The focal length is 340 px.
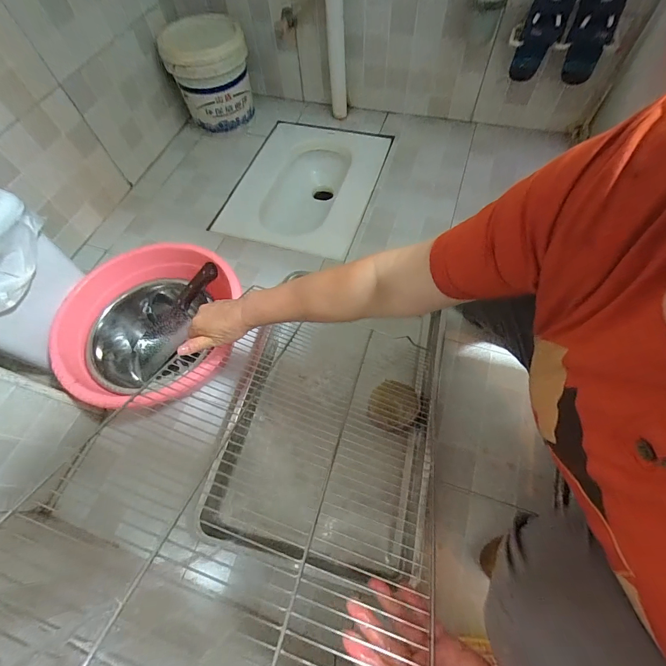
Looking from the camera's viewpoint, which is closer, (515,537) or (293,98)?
(515,537)

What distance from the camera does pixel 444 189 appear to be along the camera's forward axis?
1.033 metres

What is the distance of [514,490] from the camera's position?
2.022 ft

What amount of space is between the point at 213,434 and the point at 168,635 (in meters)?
0.352

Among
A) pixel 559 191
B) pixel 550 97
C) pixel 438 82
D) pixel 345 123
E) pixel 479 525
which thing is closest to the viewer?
pixel 559 191

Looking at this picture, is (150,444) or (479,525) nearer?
(479,525)

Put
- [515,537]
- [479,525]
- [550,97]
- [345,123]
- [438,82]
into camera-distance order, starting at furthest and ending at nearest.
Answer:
[345,123], [438,82], [550,97], [479,525], [515,537]

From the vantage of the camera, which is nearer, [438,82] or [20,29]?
[20,29]

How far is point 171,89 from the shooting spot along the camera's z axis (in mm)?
1056

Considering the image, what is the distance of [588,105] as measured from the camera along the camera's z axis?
3.172ft

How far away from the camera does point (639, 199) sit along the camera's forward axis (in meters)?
0.190

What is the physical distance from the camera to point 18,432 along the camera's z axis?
1.819ft

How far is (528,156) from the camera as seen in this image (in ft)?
3.477

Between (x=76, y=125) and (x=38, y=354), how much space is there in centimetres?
62.7

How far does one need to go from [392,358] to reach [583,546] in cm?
49.3

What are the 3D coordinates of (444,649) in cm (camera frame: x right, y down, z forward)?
(10.1, 28.7, 30.7)

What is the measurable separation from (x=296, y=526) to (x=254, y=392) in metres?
0.284

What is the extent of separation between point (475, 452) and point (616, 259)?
53.2 cm

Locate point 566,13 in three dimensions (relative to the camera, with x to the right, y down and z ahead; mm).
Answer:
(543, -742, 785)

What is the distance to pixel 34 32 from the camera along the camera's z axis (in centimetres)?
76.5

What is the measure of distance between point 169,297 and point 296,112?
93.6 cm

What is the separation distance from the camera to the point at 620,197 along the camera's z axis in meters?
0.197

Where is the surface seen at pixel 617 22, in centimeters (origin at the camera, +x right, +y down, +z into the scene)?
(66.3, -72.3, 78.7)
